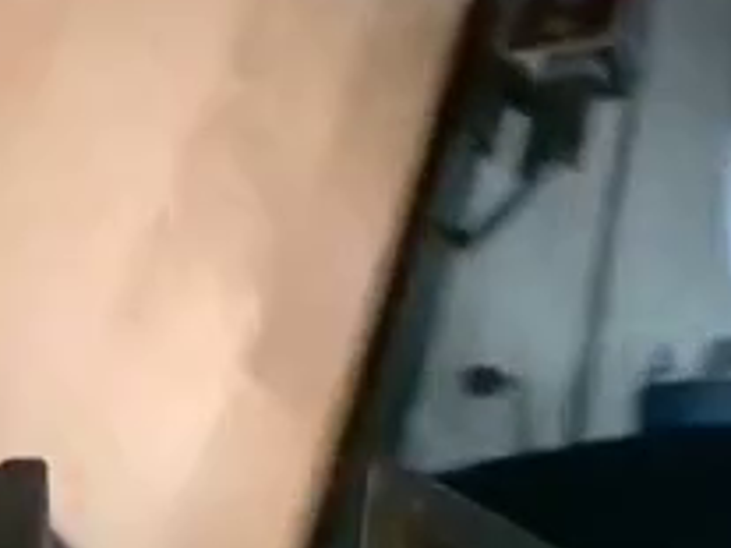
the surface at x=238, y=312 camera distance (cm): 32.2
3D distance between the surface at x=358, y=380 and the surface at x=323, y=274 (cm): 3.7
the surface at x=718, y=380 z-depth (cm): 164.8
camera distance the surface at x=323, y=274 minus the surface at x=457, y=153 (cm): -7.3
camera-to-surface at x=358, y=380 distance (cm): 37.3
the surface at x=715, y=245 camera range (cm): 352.9
